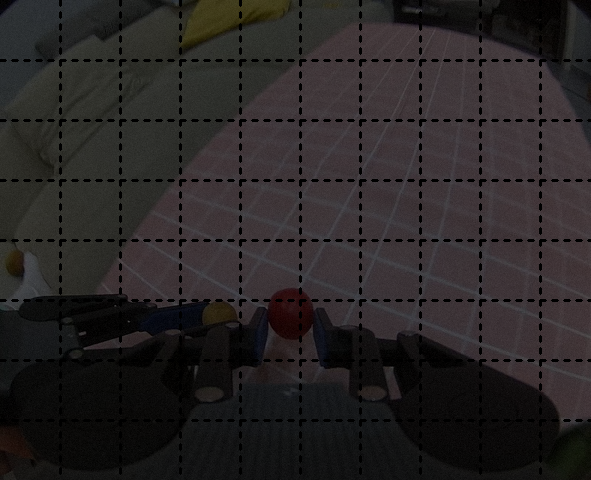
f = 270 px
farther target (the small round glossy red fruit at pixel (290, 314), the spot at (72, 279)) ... The spot at (72, 279).
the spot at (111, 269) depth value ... 30 centimetres.
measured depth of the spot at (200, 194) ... 32 centimetres.
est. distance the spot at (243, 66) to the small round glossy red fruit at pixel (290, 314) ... 67 centimetres.
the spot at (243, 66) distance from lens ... 58 centimetres.
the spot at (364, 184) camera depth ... 27 centimetres.
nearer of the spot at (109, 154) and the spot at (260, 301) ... The spot at (260, 301).
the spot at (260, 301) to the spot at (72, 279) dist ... 32 centimetres.
